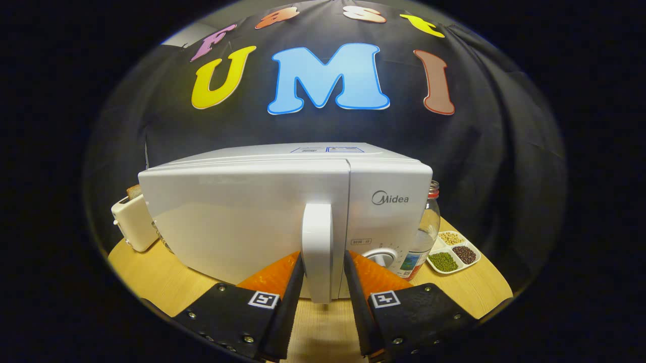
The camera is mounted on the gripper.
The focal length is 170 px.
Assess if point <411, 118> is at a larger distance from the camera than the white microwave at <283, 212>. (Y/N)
Y
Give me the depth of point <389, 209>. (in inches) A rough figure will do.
5 in
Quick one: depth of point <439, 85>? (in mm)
325 mm
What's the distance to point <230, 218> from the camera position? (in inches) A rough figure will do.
5 in
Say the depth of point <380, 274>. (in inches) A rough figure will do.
4 in
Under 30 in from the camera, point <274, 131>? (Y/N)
Y
